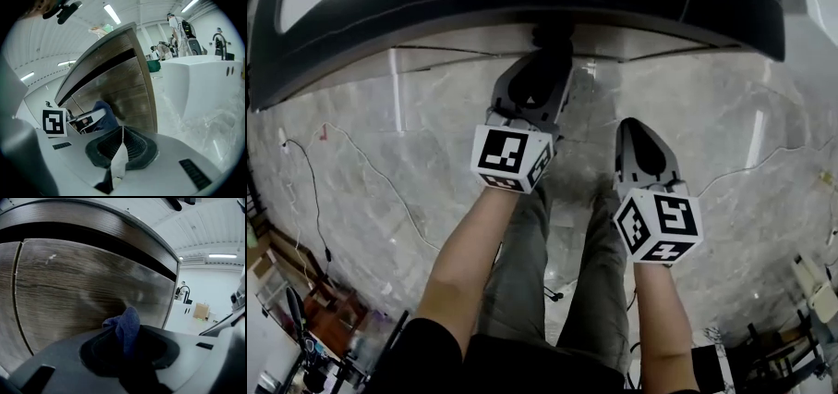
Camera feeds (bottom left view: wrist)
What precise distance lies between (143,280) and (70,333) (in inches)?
6.35

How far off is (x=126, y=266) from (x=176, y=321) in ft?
3.440

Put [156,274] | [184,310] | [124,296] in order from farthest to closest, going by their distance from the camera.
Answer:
[184,310] > [156,274] > [124,296]

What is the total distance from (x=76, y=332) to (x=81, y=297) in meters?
0.061

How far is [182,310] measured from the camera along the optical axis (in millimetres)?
759

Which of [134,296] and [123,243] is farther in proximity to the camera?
[134,296]

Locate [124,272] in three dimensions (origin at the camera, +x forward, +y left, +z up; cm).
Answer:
(10.9, -0.4, 3.8)

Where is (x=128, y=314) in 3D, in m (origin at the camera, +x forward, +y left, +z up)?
(0.092, -0.009, -0.025)

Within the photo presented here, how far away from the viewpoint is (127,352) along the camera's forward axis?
0.074 metres

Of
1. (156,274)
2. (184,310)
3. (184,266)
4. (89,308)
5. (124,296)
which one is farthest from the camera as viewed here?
(184,266)

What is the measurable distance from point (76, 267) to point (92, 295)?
0.045 metres

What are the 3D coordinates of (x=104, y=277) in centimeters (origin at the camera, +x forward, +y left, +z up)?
(9.8, 2.7, 2.8)

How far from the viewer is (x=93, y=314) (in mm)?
103

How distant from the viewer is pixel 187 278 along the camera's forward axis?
291.7 centimetres

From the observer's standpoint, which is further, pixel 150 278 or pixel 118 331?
pixel 150 278

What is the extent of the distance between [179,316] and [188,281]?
12.408 feet

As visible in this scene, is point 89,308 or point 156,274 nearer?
point 89,308

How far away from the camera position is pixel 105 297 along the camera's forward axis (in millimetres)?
105

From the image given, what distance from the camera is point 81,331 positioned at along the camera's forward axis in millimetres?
99

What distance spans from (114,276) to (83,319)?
0.272ft

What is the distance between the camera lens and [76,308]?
0.090 meters

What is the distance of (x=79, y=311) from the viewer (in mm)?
92

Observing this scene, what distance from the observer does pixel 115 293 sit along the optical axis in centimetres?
11.0
